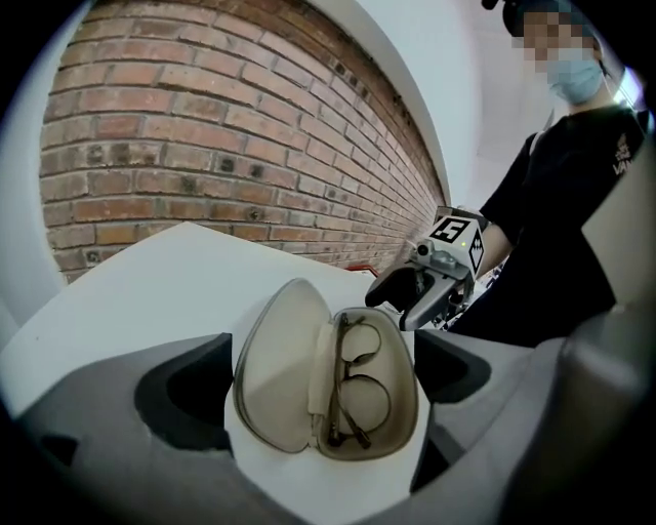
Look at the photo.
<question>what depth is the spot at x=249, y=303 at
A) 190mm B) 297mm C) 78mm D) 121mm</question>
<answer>A</answer>
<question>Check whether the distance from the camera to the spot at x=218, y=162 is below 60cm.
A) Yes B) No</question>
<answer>A</answer>
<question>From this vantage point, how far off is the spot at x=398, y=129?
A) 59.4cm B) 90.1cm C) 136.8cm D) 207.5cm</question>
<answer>A</answer>
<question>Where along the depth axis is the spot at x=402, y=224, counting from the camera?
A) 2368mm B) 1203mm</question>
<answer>B</answer>
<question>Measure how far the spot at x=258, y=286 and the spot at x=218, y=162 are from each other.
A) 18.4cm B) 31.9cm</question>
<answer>B</answer>
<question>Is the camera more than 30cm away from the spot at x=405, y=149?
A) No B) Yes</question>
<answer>B</answer>
